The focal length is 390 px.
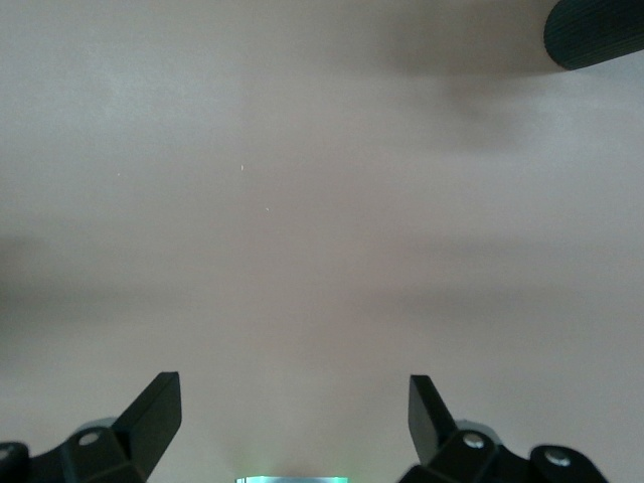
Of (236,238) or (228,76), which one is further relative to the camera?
(236,238)

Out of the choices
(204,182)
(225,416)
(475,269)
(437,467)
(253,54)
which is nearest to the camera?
(437,467)

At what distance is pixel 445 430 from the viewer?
0.373 ft

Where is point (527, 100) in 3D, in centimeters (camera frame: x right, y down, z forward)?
(28.2, -19.8, 53.5)

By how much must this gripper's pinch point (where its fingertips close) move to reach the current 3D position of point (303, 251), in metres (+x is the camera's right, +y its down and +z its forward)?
(-0.020, -0.048, 0.412)

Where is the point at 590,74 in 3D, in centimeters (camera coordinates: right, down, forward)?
(36.5, -23.1, 53.0)

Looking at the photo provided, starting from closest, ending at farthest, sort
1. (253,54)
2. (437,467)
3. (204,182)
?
(437,467)
(253,54)
(204,182)

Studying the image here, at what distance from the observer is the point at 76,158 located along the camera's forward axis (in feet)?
1.754

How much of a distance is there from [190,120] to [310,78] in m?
0.172

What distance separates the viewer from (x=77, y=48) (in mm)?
502

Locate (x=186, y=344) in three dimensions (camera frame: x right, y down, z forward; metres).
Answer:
(-0.215, 0.158, 0.605)

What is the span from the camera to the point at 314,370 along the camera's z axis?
2.042ft

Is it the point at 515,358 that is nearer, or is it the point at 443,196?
the point at 443,196

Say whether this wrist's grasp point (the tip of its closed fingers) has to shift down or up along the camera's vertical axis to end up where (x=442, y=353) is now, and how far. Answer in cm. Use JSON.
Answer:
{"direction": "down", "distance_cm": 11.7}

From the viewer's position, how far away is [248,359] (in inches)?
24.19

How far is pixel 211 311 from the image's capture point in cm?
59.3

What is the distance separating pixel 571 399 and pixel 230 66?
2.448 ft

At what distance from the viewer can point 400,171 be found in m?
0.553

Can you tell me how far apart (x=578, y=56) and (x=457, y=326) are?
15.75 inches

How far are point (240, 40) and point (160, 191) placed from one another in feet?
0.761

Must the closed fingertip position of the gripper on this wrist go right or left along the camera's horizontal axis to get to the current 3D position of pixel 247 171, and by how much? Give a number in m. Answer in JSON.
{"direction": "left", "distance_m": 0.098}

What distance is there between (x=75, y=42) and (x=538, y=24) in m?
0.609

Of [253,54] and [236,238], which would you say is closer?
[253,54]

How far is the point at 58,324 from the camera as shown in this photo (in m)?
0.591

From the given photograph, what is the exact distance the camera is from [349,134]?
1.767 feet

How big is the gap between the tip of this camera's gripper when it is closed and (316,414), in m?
0.527

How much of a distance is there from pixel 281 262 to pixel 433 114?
300mm
